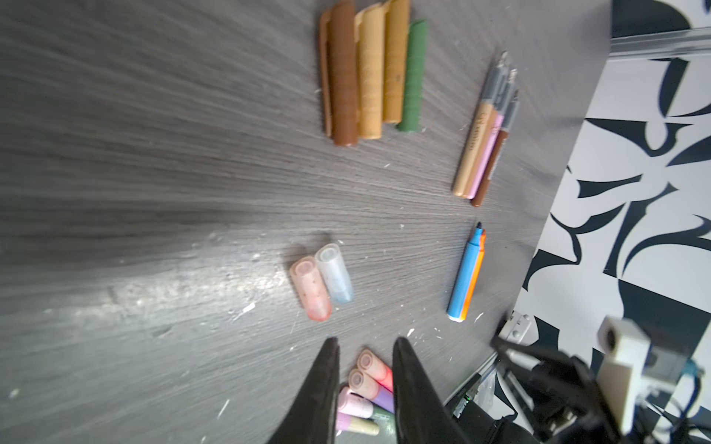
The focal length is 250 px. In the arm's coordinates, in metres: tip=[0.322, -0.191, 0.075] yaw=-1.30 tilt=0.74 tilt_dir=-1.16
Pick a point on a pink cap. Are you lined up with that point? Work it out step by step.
Pink cap: pixel (304, 273)
Where the gripper would land if lowered vertically: (285, 278)
Offset right in the image ~ 0.007 m
Offset up in the image ~ 0.004 m
Image right, in the arm's axes = (cos(yaw), sin(yaw)) = (cos(-1.30), sin(-1.30)) = (0.267, -0.964)
Image up, in the arm's axes = (-sin(yaw), cos(yaw)) = (0.964, 0.267)
Move = offset right * image right + offset up * image up = 0.007 * (0.267, -0.964) + 0.004 * (0.964, 0.267) = (0.006, -0.006) m
New position = tip + move = (0.322, -0.191) + (0.006, -0.006) = (0.328, -0.197) m
Length of the move = sqrt(0.006**2 + (-0.006)**2) = 0.008 m
Lined up (within 0.02 m)? 0.008 < 0.02, so yes
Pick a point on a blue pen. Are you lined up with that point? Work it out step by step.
Blue pen: pixel (472, 248)
Where the gripper would land if lowered vertically: (285, 278)
Offset right in the image ~ 0.226 m
Offset up in the image ~ -0.063 m, ignoring height (the point only appears above the landing spot because of the viewpoint)
Image right, in the arm's axes = (cos(yaw), sin(yaw)) = (cos(-1.30), sin(-1.30)) = (0.267, -0.964)
Image up, in the arm's axes = (-sin(yaw), cos(yaw)) = (0.964, 0.267)
Move = offset right * image right + offset up * image up = 0.226 * (0.267, -0.964) + (-0.063) * (0.964, 0.267) = (0.000, -0.235) m
New position = tip + move = (0.322, -0.191) + (0.000, -0.235) = (0.322, -0.426) m
Length of the move = sqrt(0.000**2 + (-0.235)**2) = 0.235 m
Lined up (within 0.02 m)? 0.235 >= 0.02, so no
